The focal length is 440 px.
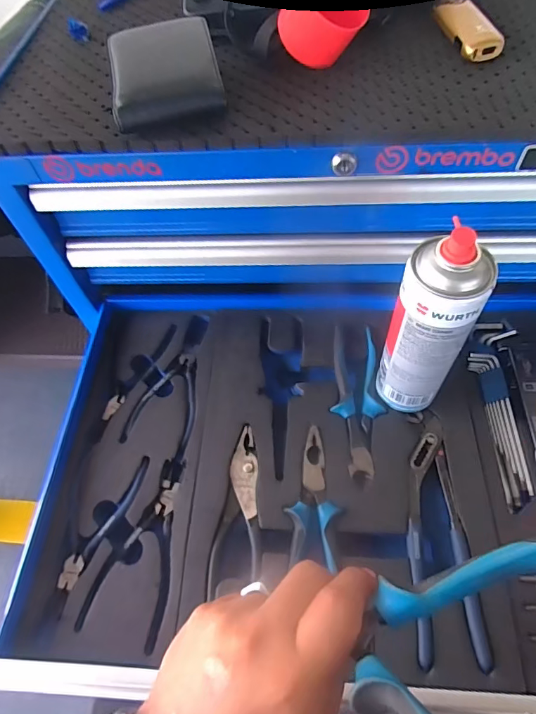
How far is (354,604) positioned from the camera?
207 millimetres

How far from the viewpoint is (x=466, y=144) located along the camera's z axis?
0.352m

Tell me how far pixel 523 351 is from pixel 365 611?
39.0 centimetres

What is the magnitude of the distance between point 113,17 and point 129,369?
1.296ft

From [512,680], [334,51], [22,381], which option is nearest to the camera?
[512,680]

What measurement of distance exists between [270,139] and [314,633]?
339 mm

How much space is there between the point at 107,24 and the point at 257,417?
465 millimetres

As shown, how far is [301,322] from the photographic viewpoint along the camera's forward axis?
54.8 cm

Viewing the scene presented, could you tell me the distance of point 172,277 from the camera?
2.032ft

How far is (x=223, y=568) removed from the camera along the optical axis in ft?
1.358

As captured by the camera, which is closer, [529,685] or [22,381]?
[529,685]

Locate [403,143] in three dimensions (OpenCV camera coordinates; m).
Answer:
(0.109, -0.172, 0.353)

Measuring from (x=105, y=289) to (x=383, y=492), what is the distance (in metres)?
0.417

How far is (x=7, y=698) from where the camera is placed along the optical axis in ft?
3.170

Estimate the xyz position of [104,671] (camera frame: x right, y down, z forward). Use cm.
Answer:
(-15.7, 30.2, 41.9)

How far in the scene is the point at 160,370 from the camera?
1.738 ft

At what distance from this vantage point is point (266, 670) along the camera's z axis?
0.193 meters

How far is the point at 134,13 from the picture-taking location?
489mm

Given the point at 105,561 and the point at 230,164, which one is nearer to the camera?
the point at 230,164

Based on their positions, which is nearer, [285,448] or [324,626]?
[324,626]

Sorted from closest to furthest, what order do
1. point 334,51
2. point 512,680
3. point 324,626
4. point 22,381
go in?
point 324,626 < point 512,680 < point 334,51 < point 22,381

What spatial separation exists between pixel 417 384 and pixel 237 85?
0.324 m

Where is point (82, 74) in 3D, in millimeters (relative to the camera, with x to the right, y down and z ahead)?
(-178, -272, 420)
